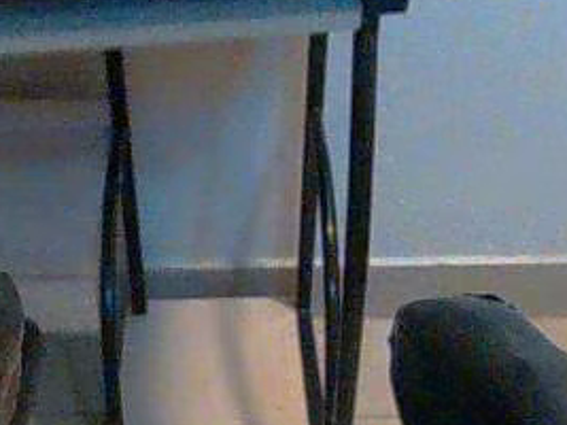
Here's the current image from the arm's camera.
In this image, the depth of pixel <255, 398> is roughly 103 centimetres.
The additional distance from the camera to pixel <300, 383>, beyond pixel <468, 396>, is 97 centimetres.
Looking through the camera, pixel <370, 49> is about 63 centimetres away.
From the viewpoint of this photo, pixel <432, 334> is 10 centimetres away.
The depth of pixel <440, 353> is 9 centimetres.
